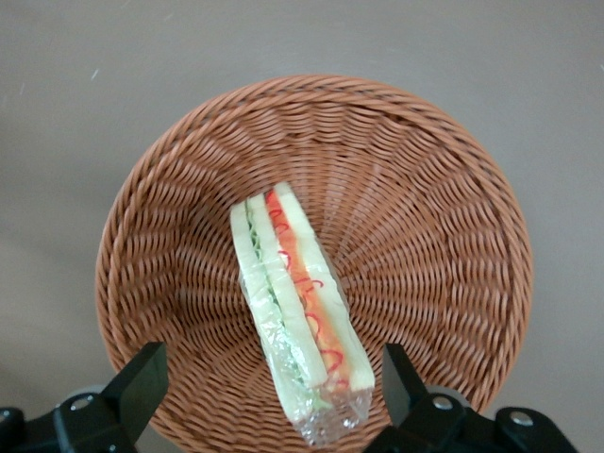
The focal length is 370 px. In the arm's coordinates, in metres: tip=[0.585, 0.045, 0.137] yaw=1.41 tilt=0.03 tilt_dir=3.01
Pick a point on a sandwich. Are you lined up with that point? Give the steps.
Sandwich: pixel (294, 302)
Spot straight below the gripper: (281, 320)
Gap right in the image ≈ 0.007 m
Gap up in the image ≈ 0.007 m
Image right, in the arm's axes = (cos(yaw), sin(yaw)) = (cos(1.41), sin(1.41)) = (0.160, 0.987)
Image up, in the arm's axes = (-sin(yaw), cos(yaw)) = (-0.987, 0.160)
Move = gap right · image right + gap up · image up = 0.007 · (0.160, 0.987) + 0.007 · (-0.987, 0.160) = (-0.006, 0.008) m
Goal = tip + move = (0.585, 0.045) + (-0.006, 0.008) = (0.579, 0.053) m
Length of the move = √((-0.006)² + 0.008²) = 0.010 m
Lined up (within 0.02 m)? 0.010 < 0.02, so yes
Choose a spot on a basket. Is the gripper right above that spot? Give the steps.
Basket: pixel (425, 189)
Spot straight below the gripper: (281, 320)
Gap right in the image ≈ 0.104 m
Gap up in the image ≈ 0.066 m
Image right, in the arm's axes = (cos(yaw), sin(yaw)) = (cos(1.41), sin(1.41)) = (0.160, 0.987)
Image up, in the arm's axes = (-sin(yaw), cos(yaw)) = (-0.987, 0.160)
Move = gap right · image right + gap up · image up = 0.104 · (0.160, 0.987) + 0.066 · (-0.987, 0.160) = (-0.049, 0.113) m
Goal = tip + move = (0.585, 0.045) + (-0.049, 0.113) = (0.536, 0.158) m
Length of the move = √((-0.049)² + 0.113²) = 0.123 m
Lined up (within 0.02 m)? 0.123 ≥ 0.02, so no
